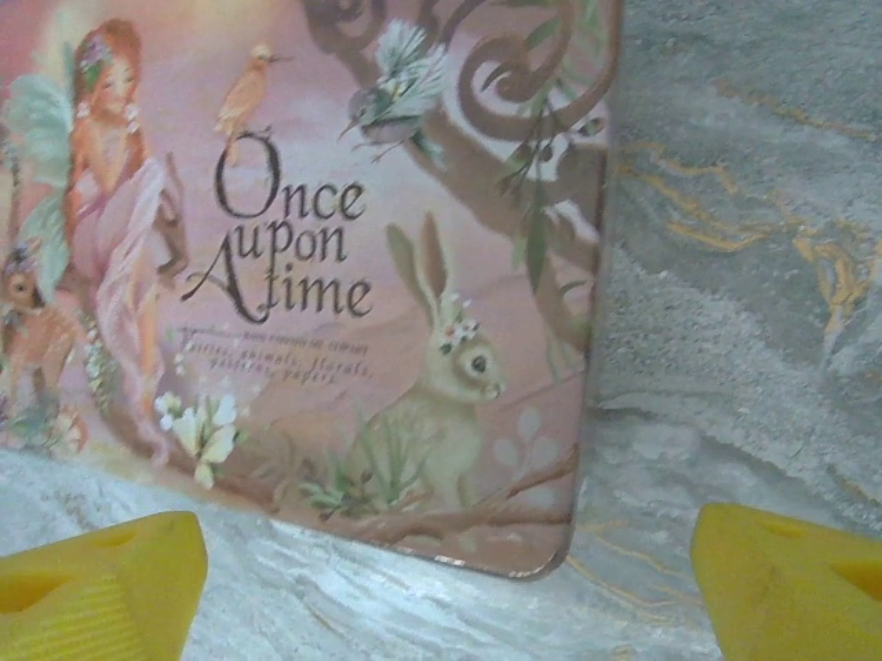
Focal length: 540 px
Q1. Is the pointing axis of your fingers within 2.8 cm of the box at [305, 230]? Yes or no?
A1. No

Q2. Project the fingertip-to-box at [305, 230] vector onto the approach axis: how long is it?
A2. Still 9.2 cm.

